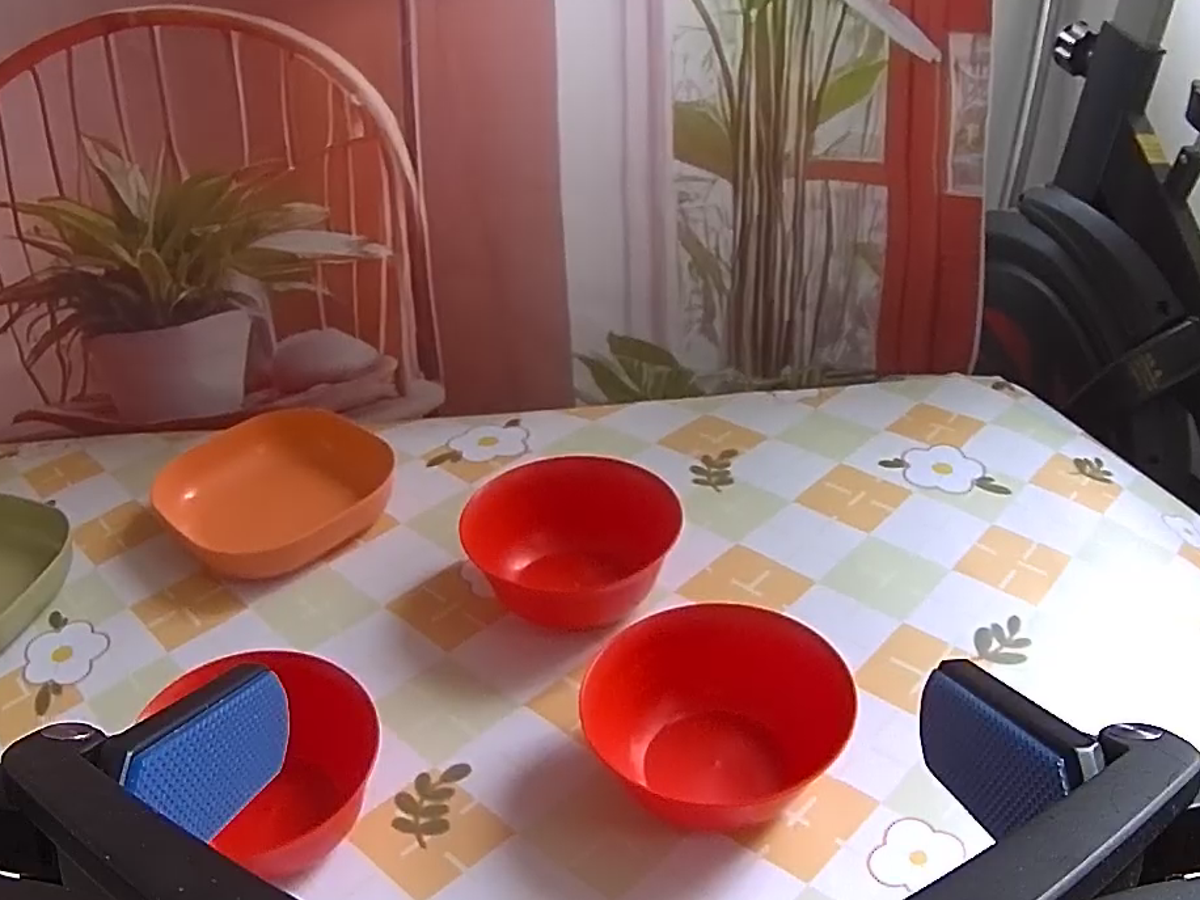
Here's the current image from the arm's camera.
Planning a pinch grasp on the bowl at (x=717, y=710): how wide is it, in centimetres?
approximately 11.0 centimetres
Which has more distance from the camera: the bowl at (x=717, y=710) or the orange plate at (x=273, y=491)?
the orange plate
